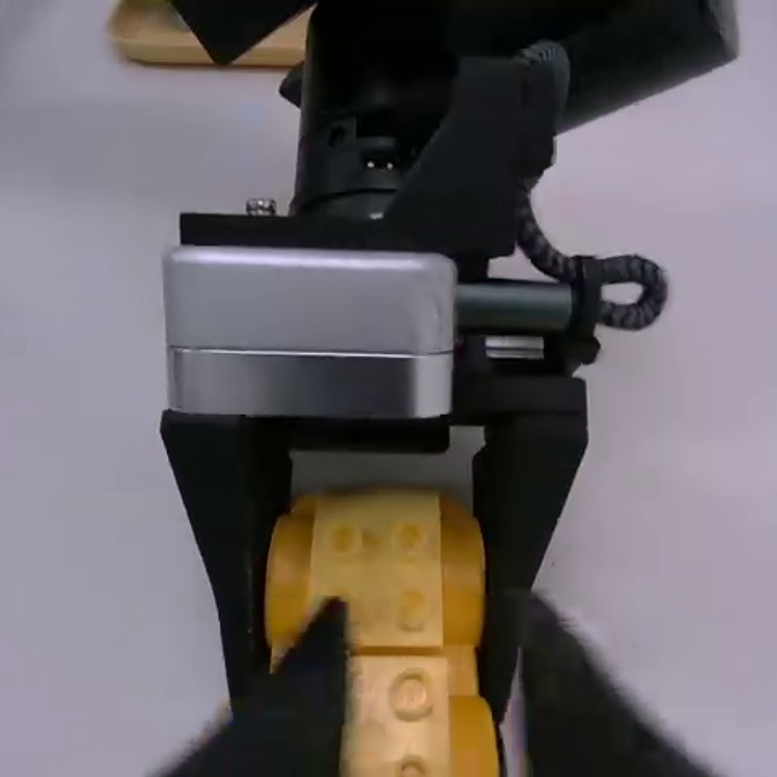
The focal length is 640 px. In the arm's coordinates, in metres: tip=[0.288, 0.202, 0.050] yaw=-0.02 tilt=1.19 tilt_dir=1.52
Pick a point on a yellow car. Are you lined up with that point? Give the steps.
Yellow car: at (377, 568)
Where the gripper would land if lowered vertically: (414, 721)
Gap right in the picture ≈ -0.010 m
Gap up in the picture ≈ 0.033 m
Picture right, in the arm's axes = (cos(yaw), sin(yaw)) = (cos(-0.02), sin(-0.02)) = (1.000, -0.020)
Picture up, in the arm's axes = (-sin(yaw), cos(yaw)) = (0.020, 1.000)
Move = gap right × picture right + gap up × picture up = -0.010 × (1.000, -0.020) + 0.033 × (0.020, 1.000) = (-0.009, 0.033) m
Goal = tip + move = (0.288, 0.202) + (-0.009, 0.033) = (0.279, 0.235) m
Length of the move = √((-0.009)² + 0.033²) = 0.034 m
Lined up (within 0.02 m)? 0.034 ≥ 0.02, so no
